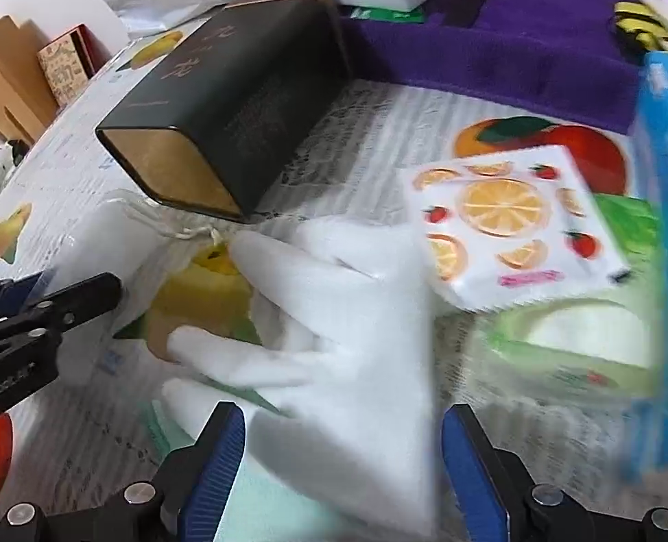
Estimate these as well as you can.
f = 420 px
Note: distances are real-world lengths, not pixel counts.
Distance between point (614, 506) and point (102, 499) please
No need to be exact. Roughly 0.19 meters.
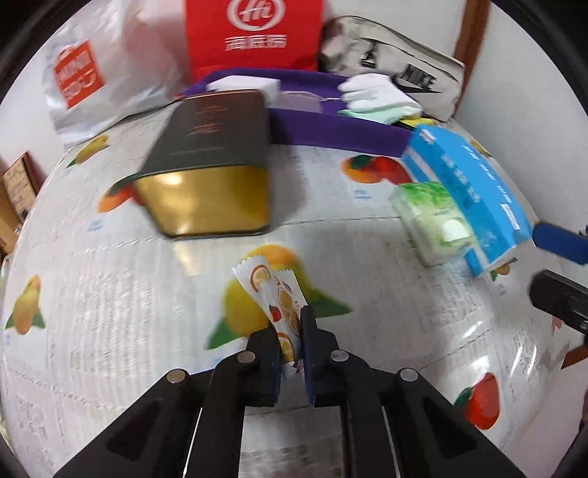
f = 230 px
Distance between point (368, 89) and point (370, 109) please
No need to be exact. Roughly 0.04 meters.
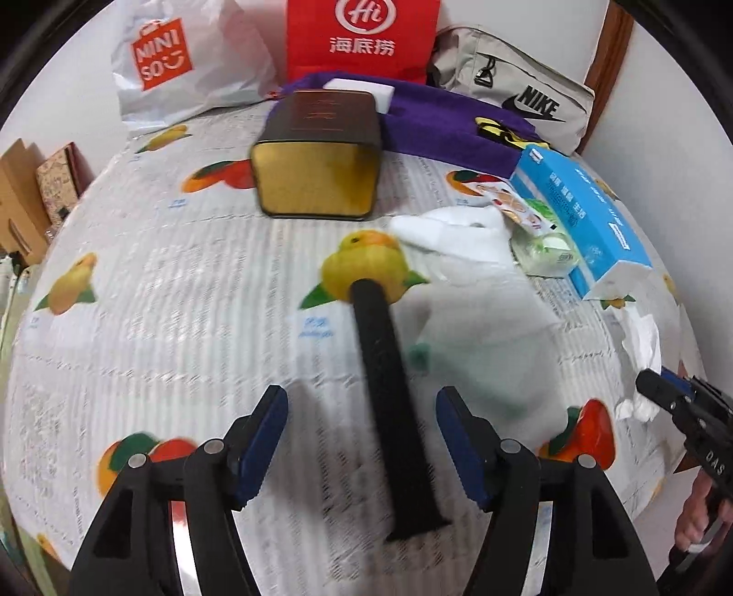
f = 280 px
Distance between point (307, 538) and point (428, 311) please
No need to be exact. Roughly 0.13 meters.
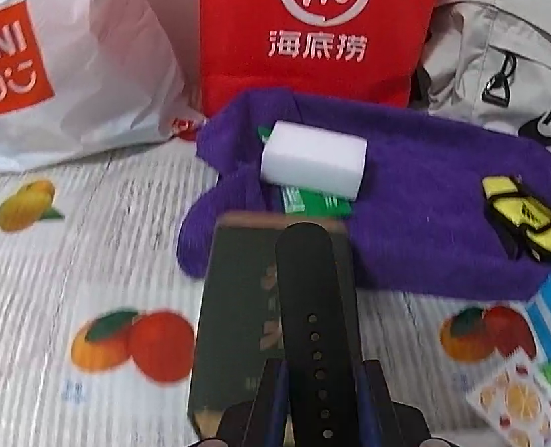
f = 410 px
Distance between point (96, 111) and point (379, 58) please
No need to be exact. Roughly 0.27 meters.
